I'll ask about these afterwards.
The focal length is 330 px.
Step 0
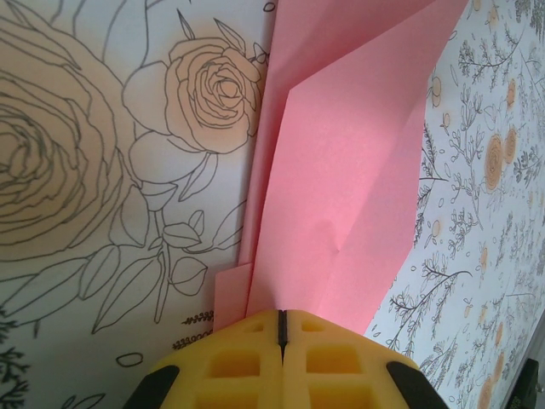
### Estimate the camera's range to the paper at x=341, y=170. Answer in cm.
10.1

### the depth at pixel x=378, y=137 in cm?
10.9

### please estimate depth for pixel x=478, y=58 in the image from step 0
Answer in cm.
18.6

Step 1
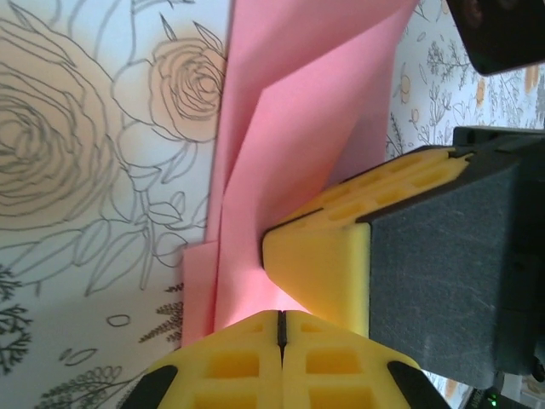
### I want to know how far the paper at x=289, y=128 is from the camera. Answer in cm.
10.7

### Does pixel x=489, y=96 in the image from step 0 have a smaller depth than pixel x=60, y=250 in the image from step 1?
Nope.

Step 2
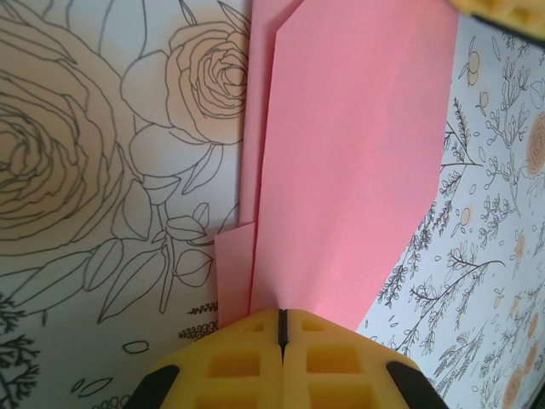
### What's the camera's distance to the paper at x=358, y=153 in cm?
10.3

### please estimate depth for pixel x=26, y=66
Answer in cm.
5.3

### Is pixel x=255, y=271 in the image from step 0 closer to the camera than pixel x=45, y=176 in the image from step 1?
Nope.

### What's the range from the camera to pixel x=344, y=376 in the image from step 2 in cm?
5.9

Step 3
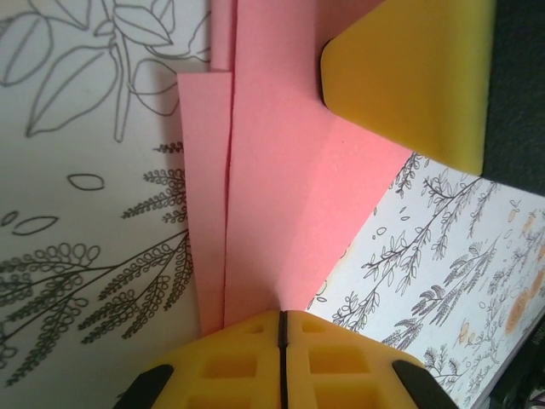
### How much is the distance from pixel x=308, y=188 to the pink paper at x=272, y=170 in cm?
1.3

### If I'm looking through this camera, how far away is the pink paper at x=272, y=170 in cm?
7.8

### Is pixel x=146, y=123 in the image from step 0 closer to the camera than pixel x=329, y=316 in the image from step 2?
Yep.

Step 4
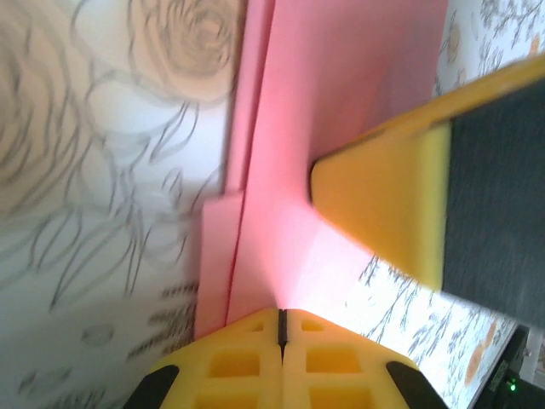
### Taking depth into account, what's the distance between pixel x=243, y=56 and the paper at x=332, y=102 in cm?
3.1

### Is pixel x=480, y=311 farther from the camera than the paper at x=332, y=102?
Yep.

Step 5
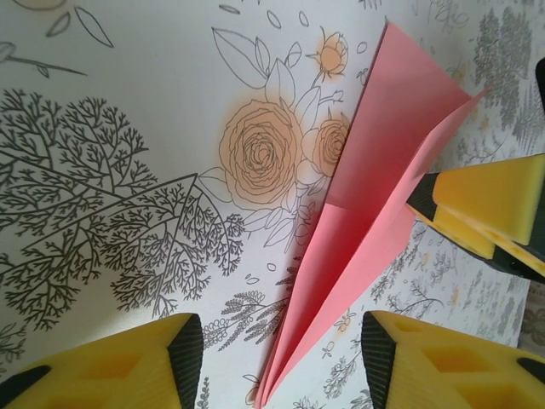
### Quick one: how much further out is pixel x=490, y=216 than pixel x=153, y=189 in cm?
3.3

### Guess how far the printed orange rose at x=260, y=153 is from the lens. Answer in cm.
12.4

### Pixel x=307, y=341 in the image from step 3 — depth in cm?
7.1

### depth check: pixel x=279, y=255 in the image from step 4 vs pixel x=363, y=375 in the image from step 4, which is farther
pixel x=279, y=255 in the image from step 4

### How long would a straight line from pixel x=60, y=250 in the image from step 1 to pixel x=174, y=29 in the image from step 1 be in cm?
5.7

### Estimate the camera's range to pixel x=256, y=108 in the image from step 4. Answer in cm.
7.6

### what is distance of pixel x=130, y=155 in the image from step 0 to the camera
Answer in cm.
6.5

